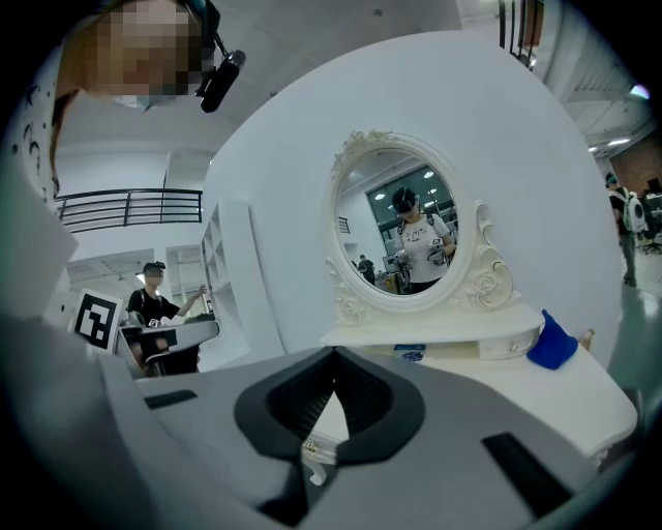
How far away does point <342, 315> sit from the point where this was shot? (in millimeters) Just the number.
676
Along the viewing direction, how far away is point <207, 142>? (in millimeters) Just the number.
2830
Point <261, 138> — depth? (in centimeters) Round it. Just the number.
102
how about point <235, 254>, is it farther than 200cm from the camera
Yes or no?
No
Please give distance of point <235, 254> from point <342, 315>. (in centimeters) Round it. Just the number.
89
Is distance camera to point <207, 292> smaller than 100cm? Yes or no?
No
